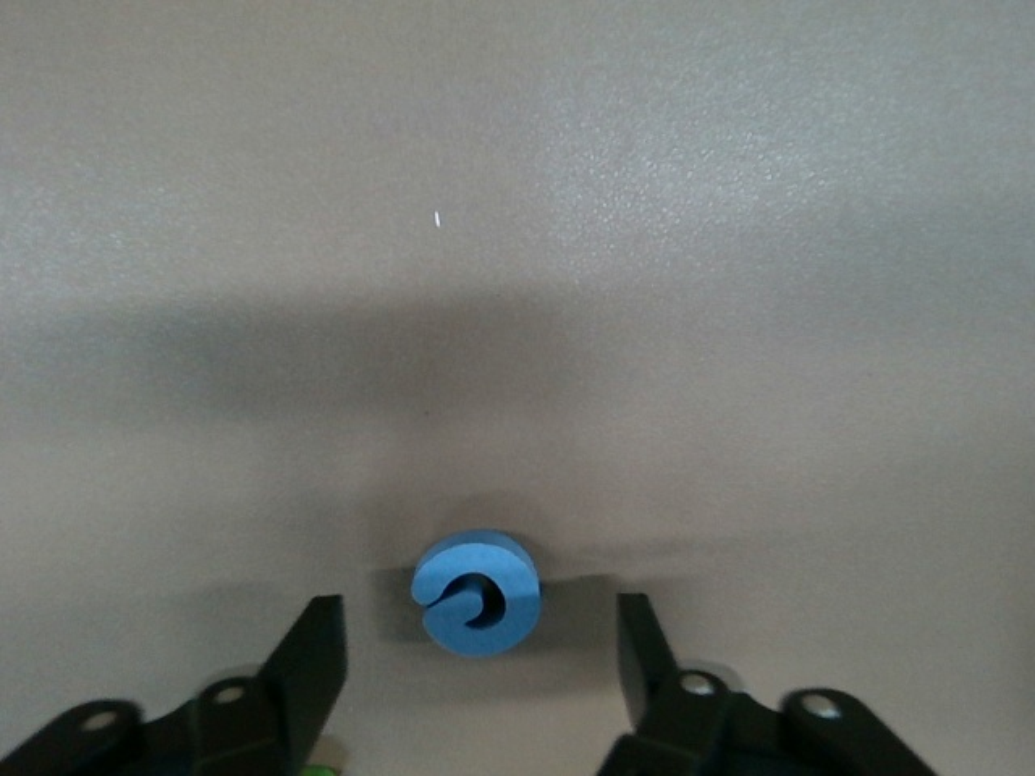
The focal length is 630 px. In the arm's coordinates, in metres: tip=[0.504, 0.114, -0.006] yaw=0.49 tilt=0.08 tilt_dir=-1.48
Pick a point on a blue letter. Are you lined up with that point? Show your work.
Blue letter: at (474, 595)
Where the gripper would land: (479, 618)
Offset right in the image ~ -0.001 m
Offset up in the image ~ 0.009 m
Image right, in the arm's axes = (cos(yaw), sin(yaw)) = (cos(0.49), sin(0.49)) = (0.882, 0.471)
Image up, in the arm's axes = (-sin(yaw), cos(yaw)) = (-0.471, 0.882)
Move = offset right * image right + offset up * image up = -0.001 * (0.882, 0.471) + 0.009 * (-0.471, 0.882) = (-0.005, 0.007) m
Target = tip + move = (0.504, 0.114) + (-0.005, 0.007) = (0.499, 0.121) m
Distance to move = sqrt((-0.005)**2 + 0.007**2) = 0.009 m
Lined up (within 0.02 m)? 0.009 < 0.02, so yes
